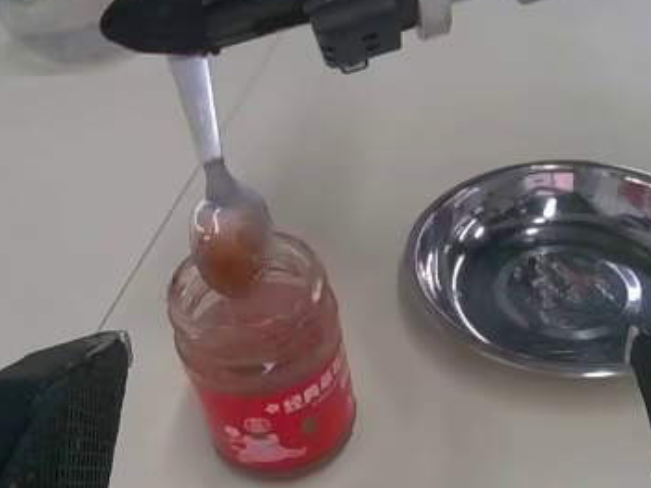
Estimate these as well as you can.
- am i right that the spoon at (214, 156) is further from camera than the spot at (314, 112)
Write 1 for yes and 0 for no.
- 0
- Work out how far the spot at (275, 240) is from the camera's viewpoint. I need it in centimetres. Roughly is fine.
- 25 centimetres
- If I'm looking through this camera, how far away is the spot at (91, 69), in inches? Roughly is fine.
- 23 inches
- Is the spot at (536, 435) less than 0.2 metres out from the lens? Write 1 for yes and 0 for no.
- 0
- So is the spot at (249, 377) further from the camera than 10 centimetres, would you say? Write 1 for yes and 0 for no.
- 1
